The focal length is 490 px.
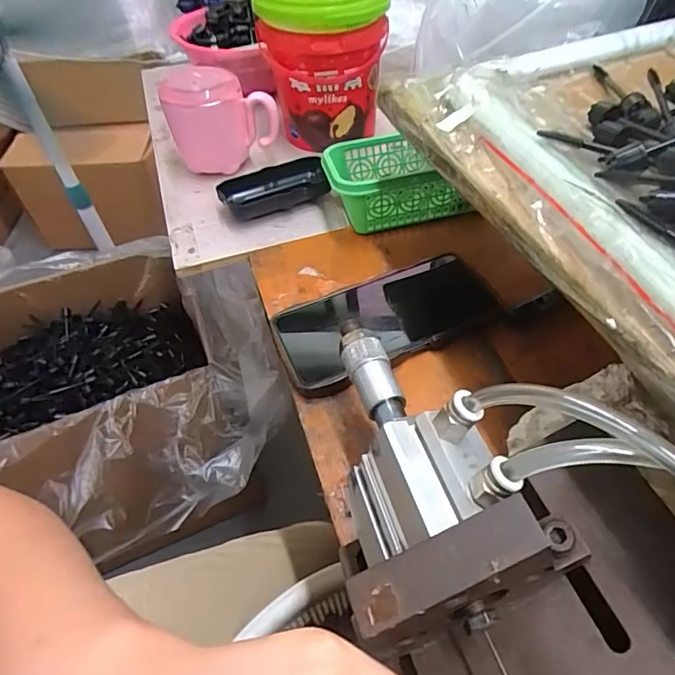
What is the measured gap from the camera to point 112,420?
2.191 ft

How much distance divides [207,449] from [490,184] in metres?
0.557

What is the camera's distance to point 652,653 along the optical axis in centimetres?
18.9

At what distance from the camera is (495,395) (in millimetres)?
193

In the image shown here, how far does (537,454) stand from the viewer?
18.1 cm

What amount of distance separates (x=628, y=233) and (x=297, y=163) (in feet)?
1.218

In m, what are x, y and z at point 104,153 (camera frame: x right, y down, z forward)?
(-0.686, -0.549, 1.490)

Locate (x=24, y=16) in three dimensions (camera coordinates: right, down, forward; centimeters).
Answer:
(-89.7, -93.1, 144.5)

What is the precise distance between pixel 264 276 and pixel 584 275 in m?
0.281

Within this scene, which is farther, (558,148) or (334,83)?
(334,83)

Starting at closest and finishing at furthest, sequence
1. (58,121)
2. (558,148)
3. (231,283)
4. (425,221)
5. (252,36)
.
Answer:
1. (558,148)
2. (425,221)
3. (252,36)
4. (231,283)
5. (58,121)

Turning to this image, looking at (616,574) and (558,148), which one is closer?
(616,574)

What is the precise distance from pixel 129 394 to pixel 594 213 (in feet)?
2.051

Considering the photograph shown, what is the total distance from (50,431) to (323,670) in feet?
2.063

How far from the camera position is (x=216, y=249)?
453mm

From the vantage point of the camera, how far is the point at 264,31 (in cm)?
48.4

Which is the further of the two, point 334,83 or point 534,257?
point 334,83

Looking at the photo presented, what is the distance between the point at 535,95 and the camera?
1.006 feet

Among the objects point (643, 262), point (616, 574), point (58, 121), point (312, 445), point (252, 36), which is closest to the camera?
point (643, 262)

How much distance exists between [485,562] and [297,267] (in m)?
0.308

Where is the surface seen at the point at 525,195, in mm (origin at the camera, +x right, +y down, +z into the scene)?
(96, -73, 241)

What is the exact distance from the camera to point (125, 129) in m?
1.483

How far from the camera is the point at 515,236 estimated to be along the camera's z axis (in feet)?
0.786
